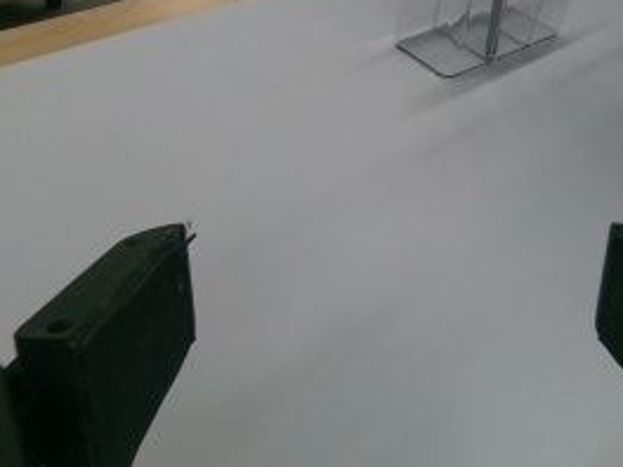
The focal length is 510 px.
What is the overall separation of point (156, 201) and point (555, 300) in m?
0.202

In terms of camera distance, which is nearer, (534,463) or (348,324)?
(534,463)

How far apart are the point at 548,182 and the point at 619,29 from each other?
8.58 inches

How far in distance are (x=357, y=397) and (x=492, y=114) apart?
8.23 inches

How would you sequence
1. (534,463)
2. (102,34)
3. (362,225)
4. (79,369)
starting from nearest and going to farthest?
1. (79,369)
2. (534,463)
3. (362,225)
4. (102,34)

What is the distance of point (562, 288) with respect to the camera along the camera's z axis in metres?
0.232

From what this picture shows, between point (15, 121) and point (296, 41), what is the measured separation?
0.193 meters

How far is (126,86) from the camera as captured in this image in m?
0.337

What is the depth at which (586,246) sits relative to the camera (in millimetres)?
249

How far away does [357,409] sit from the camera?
19.6 centimetres

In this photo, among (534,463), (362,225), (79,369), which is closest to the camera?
(79,369)

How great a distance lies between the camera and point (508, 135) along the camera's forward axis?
1.002 ft

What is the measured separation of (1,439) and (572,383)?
0.205m

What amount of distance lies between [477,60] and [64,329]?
34.6cm

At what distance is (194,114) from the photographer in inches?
12.50

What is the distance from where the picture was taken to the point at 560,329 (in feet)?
0.716

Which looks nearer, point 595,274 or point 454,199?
point 595,274

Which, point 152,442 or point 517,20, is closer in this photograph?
point 152,442

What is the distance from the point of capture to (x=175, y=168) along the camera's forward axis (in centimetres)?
28.6

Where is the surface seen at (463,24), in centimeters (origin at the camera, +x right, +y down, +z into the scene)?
(9.8, -13.5, 32.0)

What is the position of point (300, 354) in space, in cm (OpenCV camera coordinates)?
(-0.4, 5.0, 21.2)

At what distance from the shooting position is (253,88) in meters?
0.337

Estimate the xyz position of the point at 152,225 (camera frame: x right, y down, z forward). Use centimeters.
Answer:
(-7.9, -0.4, 25.9)
